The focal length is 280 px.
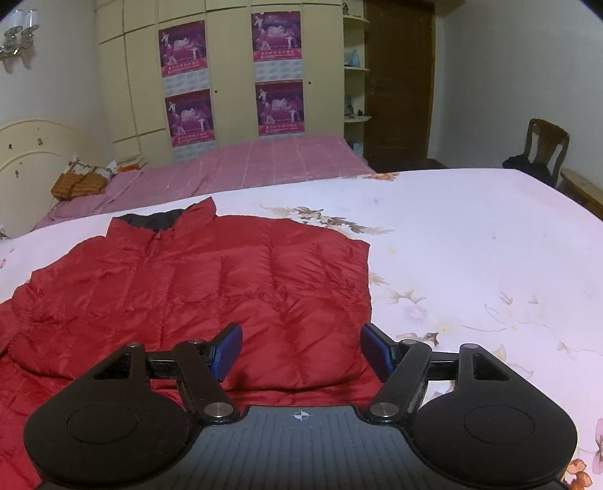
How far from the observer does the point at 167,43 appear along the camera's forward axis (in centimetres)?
153.5

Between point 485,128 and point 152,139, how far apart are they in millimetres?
2968

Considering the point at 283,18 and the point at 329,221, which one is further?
the point at 283,18

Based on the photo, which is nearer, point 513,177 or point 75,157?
point 513,177

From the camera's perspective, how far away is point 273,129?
2.19m

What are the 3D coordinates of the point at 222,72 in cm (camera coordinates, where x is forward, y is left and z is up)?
(180.4, 63.1, 146.0)

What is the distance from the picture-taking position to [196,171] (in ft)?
4.72

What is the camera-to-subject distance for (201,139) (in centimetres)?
210.6

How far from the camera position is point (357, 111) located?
2570 mm

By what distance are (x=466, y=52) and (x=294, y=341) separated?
311.7 cm

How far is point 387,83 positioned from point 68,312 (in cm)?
308.5

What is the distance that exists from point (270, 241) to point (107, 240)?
259 millimetres

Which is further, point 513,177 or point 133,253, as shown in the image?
point 513,177

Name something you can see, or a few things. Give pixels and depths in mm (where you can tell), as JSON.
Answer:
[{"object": "red puffer jacket", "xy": [211, 279], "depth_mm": 306}, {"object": "pale floral bedsheet", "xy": [471, 245], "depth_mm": 362}, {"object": "wooden chair", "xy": [543, 151]}, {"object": "cream headboard", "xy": [26, 158]}, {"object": "dark door", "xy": [400, 83], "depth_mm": 2430}, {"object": "pink cover", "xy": [245, 166], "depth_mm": 1429}]

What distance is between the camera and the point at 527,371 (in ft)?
0.63

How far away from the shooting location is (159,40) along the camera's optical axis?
1495 millimetres

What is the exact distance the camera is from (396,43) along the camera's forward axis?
7.014 ft

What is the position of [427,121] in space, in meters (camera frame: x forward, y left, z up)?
(2.743, -1.403, 1.578)
